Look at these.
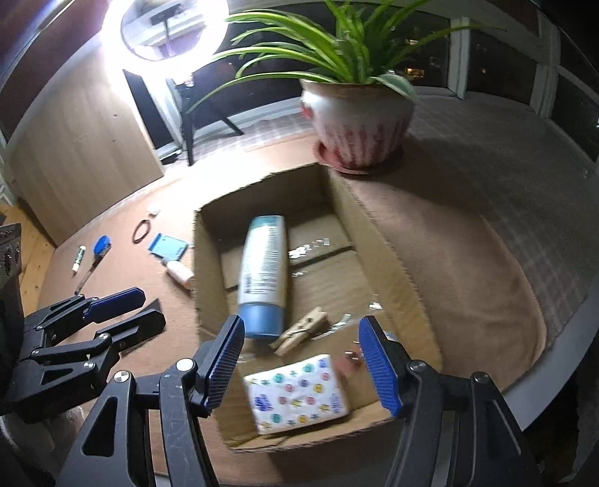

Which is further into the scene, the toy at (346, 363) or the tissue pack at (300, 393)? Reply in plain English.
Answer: The toy lies farther out.
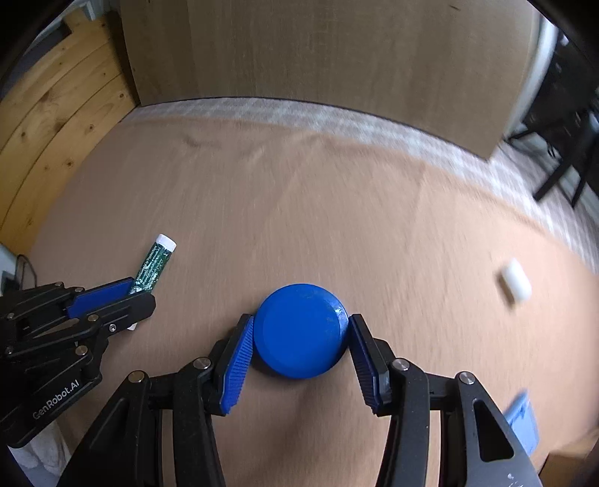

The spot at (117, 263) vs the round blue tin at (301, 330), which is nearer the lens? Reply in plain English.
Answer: Looks like the round blue tin at (301, 330).
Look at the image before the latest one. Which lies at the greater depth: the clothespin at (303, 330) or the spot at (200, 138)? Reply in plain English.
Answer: The spot at (200, 138) is the farther one.
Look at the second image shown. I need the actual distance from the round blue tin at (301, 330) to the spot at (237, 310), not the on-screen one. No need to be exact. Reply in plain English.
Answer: 5cm or so.
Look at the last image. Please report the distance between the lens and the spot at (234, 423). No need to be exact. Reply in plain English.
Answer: I'd say 11cm.
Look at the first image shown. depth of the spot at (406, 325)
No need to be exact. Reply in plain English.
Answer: Roughly 18cm.
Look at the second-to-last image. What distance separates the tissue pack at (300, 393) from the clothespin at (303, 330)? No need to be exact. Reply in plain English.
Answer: That's roughly 6cm.
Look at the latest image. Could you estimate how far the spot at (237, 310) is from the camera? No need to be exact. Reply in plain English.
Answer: 13cm, roughly.
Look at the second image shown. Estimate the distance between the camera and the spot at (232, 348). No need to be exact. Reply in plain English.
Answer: Its depth is about 9cm.
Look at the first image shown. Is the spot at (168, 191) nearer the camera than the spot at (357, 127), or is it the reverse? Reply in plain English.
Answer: Going with the spot at (357, 127).
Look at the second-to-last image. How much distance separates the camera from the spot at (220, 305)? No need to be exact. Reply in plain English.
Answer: That's 23cm.
